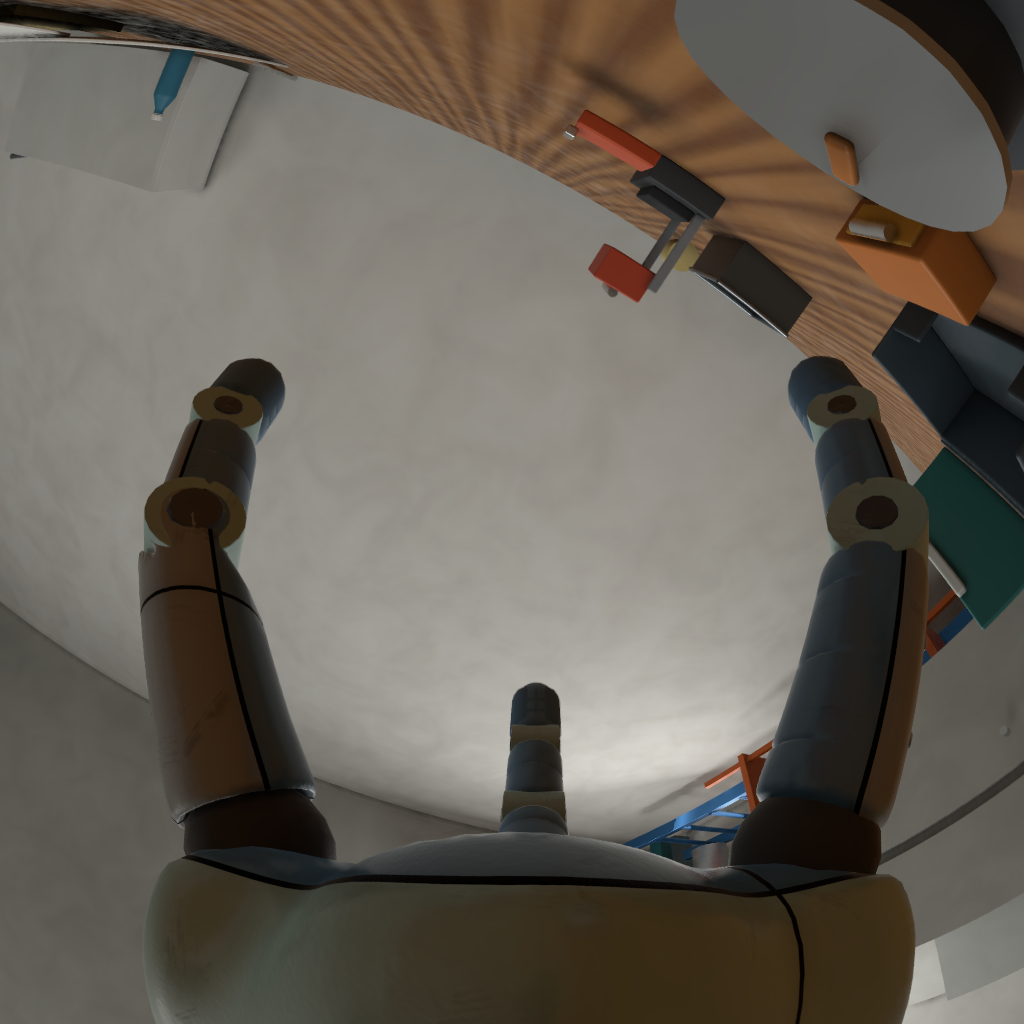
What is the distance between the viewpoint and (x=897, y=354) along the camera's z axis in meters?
0.242

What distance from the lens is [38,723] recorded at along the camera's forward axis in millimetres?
2441

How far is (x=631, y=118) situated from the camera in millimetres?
288

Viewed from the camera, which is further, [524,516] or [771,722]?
[771,722]

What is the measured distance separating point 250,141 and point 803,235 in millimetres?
1762

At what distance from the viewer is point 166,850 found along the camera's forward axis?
245.4cm

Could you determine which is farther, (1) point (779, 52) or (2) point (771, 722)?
(2) point (771, 722)

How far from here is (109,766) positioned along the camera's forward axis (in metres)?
2.631

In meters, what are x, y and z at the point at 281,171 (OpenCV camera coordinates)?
(-0.766, -1.131, 1.274)

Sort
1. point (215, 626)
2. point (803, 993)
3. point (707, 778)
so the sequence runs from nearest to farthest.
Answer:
point (803, 993) → point (215, 626) → point (707, 778)

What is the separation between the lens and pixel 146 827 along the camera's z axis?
8.160 feet

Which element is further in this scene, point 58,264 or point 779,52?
point 58,264

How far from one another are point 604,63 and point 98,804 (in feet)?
14.823

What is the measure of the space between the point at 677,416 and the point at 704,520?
49.7 centimetres

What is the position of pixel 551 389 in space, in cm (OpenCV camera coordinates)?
(13.7, -42.6, 170.3)

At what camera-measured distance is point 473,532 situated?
2064 mm

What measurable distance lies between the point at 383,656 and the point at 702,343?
215.1 cm

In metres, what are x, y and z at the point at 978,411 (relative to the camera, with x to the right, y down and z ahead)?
(0.328, -0.071, 0.239)

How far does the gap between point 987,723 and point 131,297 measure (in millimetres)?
3781

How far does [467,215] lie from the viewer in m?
1.378

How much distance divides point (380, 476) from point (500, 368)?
650 millimetres

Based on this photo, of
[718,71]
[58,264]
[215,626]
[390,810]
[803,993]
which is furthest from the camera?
[390,810]

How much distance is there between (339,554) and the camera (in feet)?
7.119
